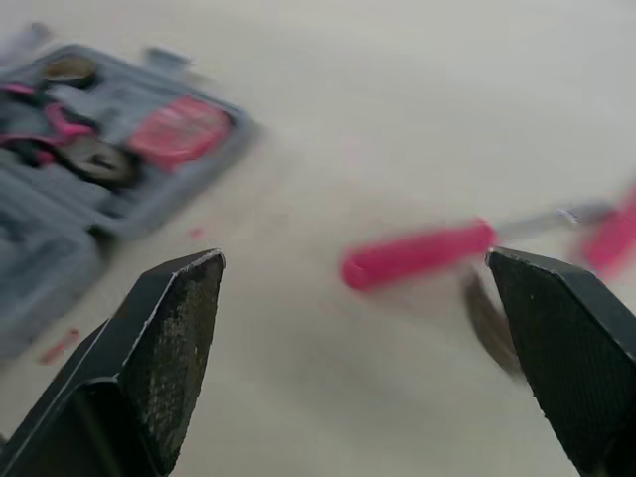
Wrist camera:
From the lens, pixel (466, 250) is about 0.208m away.
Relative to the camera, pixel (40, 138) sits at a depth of 0.255m.
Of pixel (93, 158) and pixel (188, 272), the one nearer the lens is pixel (188, 272).
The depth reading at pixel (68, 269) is 0.202m.
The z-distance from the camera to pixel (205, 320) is 0.086m.
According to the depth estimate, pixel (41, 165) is 0.245m from the camera.
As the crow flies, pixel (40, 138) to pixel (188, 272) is 0.248m.
